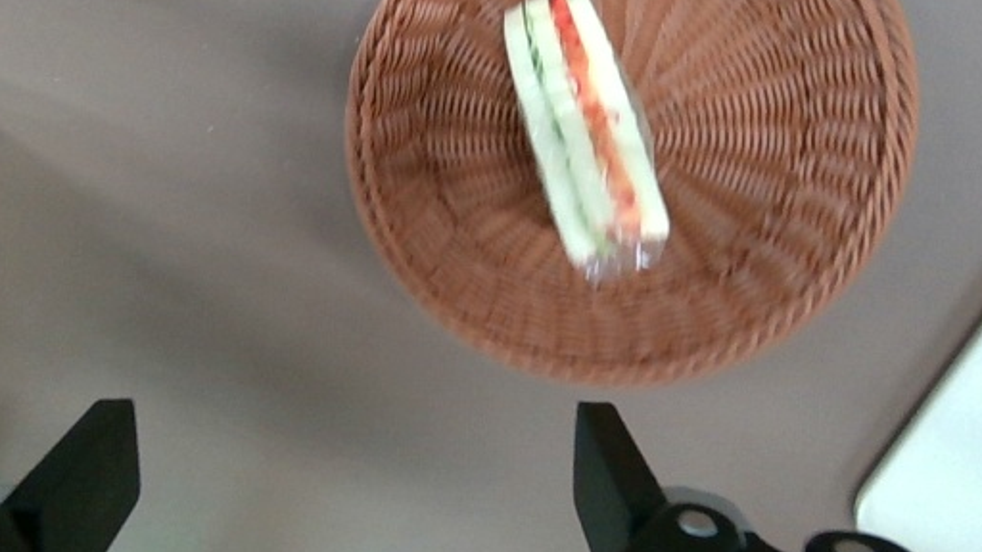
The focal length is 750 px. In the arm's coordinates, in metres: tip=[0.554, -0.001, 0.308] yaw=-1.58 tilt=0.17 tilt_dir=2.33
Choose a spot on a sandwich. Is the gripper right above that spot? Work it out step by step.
Sandwich: pixel (587, 135)
Where the gripper would land: (454, 124)
Gap right in the image ≈ 0.069 m
Gap up in the image ≈ 0.015 m
Image right, in the arm's axes = (cos(yaw), sin(yaw)) = (cos(-1.58), sin(-1.58)) = (-0.009, -1.000)
Image up, in the arm's axes = (-sin(yaw), cos(yaw)) = (1.000, -0.009)
Move = gap right × image right + gap up × image up = 0.069 × (-0.009, -1.000) + 0.015 × (1.000, -0.009) = (0.014, -0.069) m
Goal = tip + move = (0.554, -0.001) + (0.014, -0.069) = (0.568, -0.070) m
Distance to move = √(0.014² + (-0.069)²) = 0.070 m
Lined up (within 0.02 m)? 0.070 ≥ 0.02, so no
